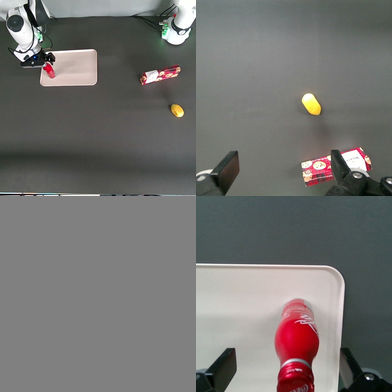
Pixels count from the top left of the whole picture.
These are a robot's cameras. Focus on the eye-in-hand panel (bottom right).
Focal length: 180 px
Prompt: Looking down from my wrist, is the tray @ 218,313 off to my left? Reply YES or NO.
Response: YES.

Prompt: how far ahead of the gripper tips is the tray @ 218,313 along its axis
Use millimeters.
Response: 151 millimeters forward.

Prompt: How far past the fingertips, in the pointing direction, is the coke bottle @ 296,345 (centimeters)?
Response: About 0.6 centimeters.

